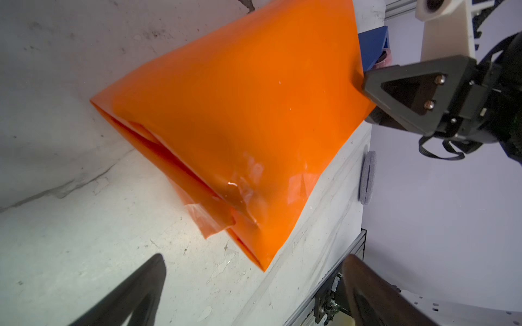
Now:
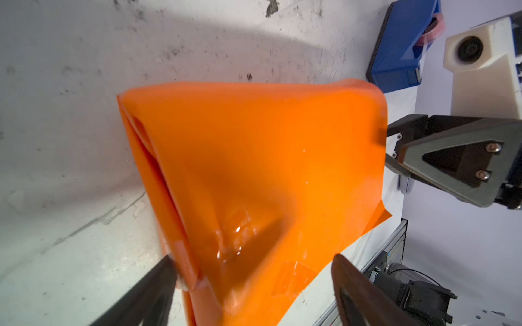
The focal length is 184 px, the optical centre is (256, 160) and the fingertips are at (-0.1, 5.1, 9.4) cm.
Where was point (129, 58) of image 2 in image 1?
[107, 30]
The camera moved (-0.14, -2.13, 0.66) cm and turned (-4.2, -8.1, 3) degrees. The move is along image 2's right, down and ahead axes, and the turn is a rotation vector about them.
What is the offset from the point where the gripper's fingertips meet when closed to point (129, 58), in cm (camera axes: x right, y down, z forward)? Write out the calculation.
Same point in image 1: (107, 30)
Lens distortion: small
Without the rotation = (107, 30) rotated by (4.2, 8.1, -3) degrees = (133, 30)
Disparity in y = 30 - 58 = -28 px
Pixels from centre = 30 - 160 = -130 px
Depth = (focal length * move down - pixels from centre * move ahead) / disparity = (184 * (-2.13) - (-130) * 0.66) / (-28) = (-391.92 - (-85.8)) / (-28) = -306.12 / (-28) = 10.9 cm
Right of the camera: about -7.5 cm
Down from the camera: about -5.7 cm
From the fingertips = (right, down, depth) - fingertips = (-7.5, -5.7, 10.9) - (-0.1, 5.1, 9.4) = (-7.4, -10.8, 1.5) cm
Is that point where the fingertips would close? no
